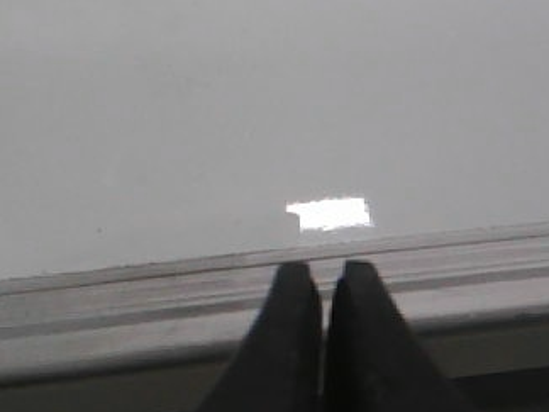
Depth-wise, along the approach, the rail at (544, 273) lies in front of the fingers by 2.3in.
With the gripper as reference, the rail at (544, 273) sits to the right.
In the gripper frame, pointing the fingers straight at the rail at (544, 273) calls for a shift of 1.9in to the right and 1.2in down.
